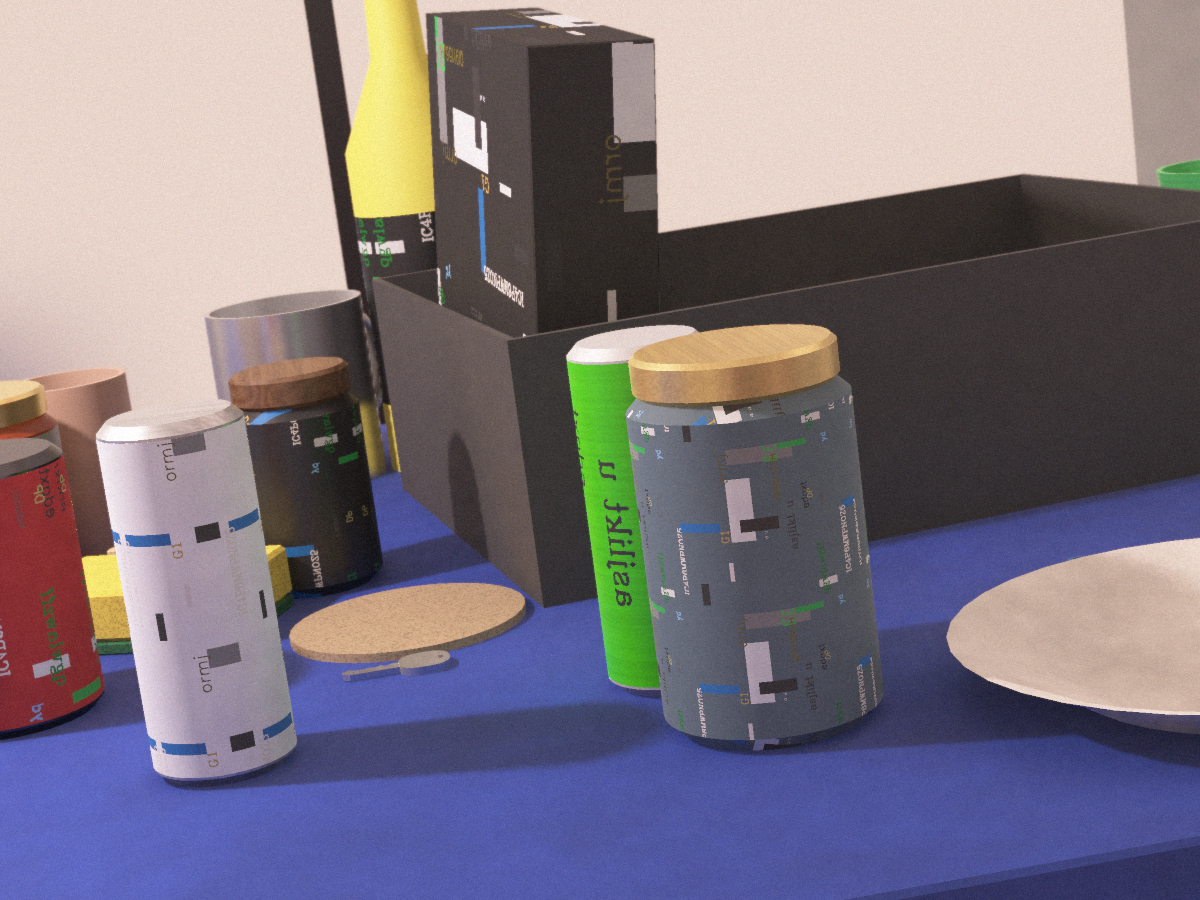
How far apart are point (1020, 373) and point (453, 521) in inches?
11.79

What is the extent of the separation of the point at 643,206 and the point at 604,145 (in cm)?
3.5

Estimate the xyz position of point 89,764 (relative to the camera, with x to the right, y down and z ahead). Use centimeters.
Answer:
(-19.4, 12.0, 86.8)

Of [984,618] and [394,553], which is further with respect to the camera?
[394,553]

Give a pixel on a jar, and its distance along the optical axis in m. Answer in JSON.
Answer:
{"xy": [754, 536], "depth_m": 0.766}

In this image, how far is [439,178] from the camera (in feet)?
3.973

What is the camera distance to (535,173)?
103.4 cm

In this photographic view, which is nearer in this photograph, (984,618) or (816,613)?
(816,613)

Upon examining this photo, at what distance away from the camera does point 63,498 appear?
922 millimetres

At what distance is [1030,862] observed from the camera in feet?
2.182

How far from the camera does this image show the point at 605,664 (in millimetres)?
910

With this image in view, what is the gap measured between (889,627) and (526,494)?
17.8cm

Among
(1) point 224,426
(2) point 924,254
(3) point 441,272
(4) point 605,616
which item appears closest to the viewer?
(1) point 224,426

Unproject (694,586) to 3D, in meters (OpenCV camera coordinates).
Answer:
(0.032, 0.047, 0.777)

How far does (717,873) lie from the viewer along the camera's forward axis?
2.253ft

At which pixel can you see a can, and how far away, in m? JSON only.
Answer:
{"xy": [197, 591], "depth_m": 0.806}

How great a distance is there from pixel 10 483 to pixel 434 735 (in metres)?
0.199

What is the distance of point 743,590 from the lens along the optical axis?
2.526 feet

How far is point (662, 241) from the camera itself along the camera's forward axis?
51.29 inches
